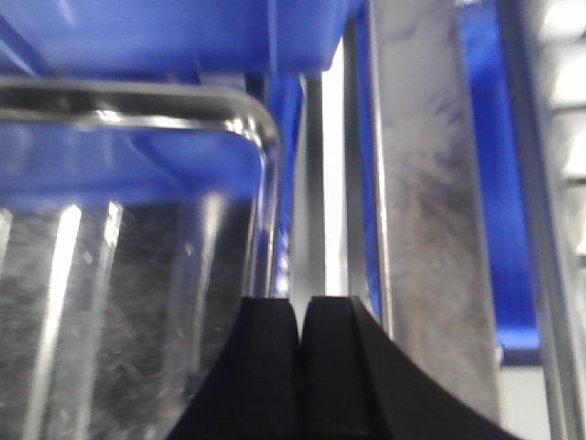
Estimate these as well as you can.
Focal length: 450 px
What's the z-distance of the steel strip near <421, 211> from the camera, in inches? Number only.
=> 7.5
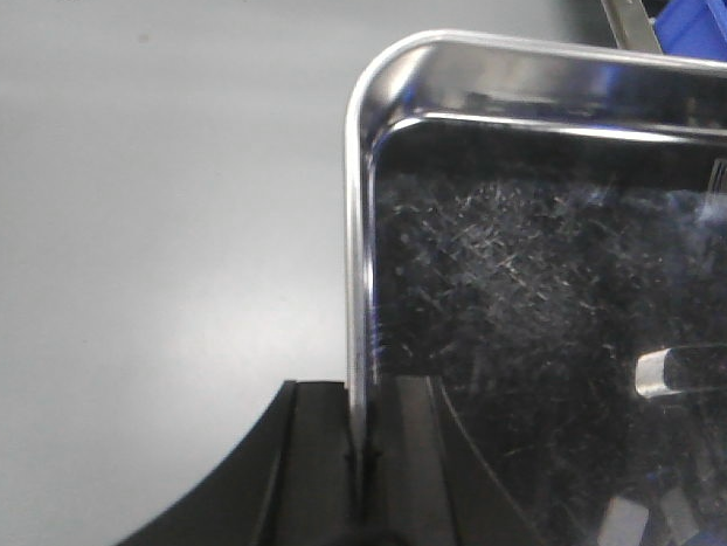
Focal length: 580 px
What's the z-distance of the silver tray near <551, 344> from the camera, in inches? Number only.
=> 6.8
